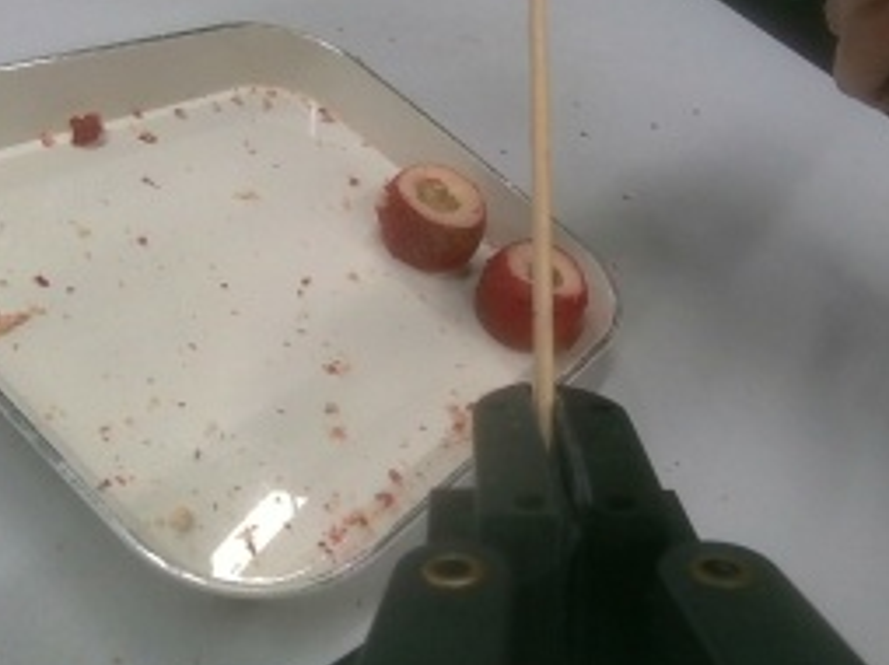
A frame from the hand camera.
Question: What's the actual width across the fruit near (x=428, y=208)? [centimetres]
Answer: about 2.9cm

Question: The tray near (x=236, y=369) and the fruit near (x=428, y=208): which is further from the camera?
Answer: the fruit

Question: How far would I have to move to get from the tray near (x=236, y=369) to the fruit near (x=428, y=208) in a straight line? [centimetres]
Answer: about 7.1cm

